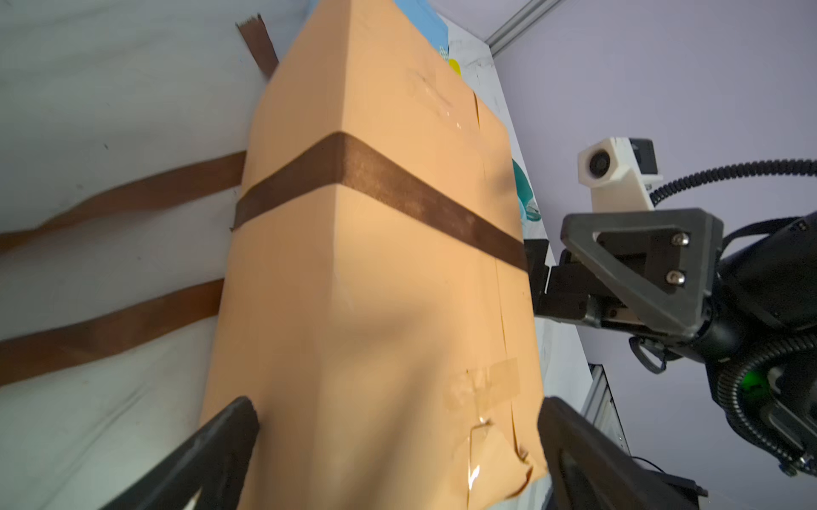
Prompt: Should the TCP slide left or right to align with the brown ribbon seen at (109, 333)?
Response: Left.

Prompt: find the forward offset of the brown ribbon seen at (109, 333) from the fingertips along the approach axis
Response: Around 2 in.

